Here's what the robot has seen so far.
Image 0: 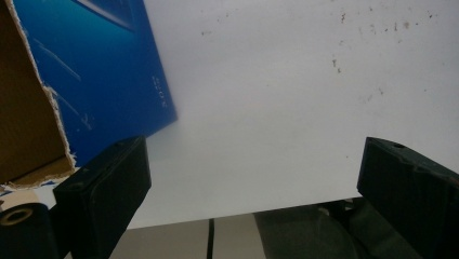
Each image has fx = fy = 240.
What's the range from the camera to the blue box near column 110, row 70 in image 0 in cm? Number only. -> 16.1
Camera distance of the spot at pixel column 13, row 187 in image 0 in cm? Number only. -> 12.7
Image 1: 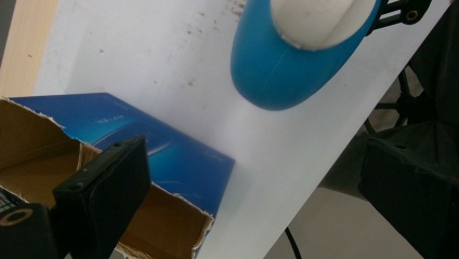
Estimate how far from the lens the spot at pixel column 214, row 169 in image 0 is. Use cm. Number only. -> 28.7
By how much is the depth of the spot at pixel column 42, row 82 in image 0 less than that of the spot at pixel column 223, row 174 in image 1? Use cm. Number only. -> 21.5
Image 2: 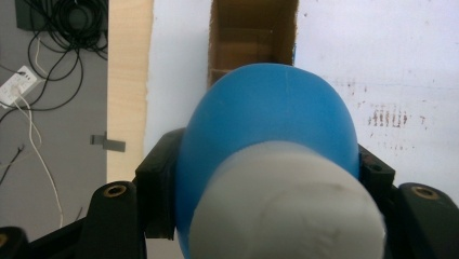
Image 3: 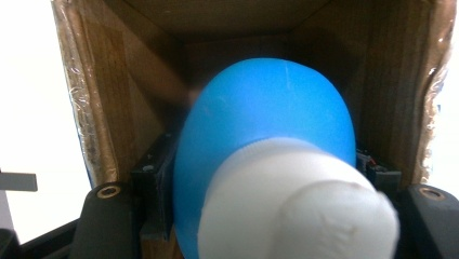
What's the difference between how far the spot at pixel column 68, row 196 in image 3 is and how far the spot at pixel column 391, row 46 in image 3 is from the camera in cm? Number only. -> 17.3
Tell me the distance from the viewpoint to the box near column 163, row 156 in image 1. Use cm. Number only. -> 28.5
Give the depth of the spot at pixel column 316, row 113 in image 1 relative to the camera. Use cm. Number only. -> 35.4
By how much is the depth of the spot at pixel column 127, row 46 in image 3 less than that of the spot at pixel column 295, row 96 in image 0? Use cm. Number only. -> 18.6
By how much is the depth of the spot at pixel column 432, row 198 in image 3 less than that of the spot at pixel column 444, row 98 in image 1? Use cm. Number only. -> 37.1
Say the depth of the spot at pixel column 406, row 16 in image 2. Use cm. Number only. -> 41.4
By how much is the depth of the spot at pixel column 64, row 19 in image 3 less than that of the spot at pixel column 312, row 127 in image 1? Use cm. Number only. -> 30.4
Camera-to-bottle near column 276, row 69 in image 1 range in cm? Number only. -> 10.6
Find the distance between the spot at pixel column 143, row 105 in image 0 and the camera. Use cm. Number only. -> 20.0
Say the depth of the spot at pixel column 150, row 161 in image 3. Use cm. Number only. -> 7.5
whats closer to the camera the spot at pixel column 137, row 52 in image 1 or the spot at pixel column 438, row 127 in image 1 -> spot at pixel column 137, row 52 in image 1
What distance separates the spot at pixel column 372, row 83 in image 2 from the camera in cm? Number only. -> 42.7
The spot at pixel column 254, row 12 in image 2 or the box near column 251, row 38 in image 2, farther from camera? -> box near column 251, row 38 in image 2
